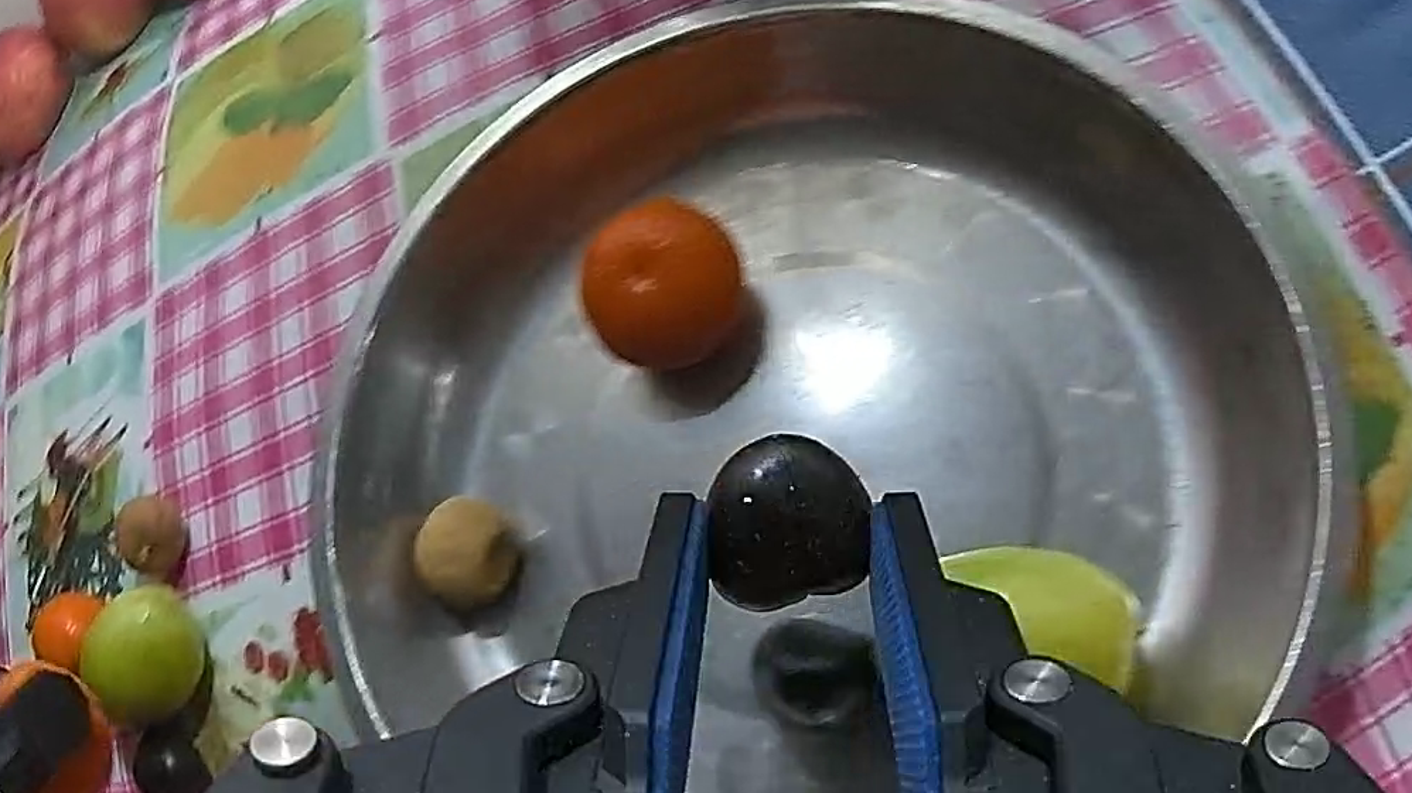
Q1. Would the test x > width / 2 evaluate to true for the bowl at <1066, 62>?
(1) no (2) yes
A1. 2

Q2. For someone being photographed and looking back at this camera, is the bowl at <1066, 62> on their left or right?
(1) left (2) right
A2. 1

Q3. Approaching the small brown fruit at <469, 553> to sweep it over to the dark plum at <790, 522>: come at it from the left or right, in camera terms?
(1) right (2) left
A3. 2

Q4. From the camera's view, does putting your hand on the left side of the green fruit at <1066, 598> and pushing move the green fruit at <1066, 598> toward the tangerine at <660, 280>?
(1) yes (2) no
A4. 2

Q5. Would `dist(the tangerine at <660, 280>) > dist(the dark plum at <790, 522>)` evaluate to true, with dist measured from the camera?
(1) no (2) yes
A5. 2

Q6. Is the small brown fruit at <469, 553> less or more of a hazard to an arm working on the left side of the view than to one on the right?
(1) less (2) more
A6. 2

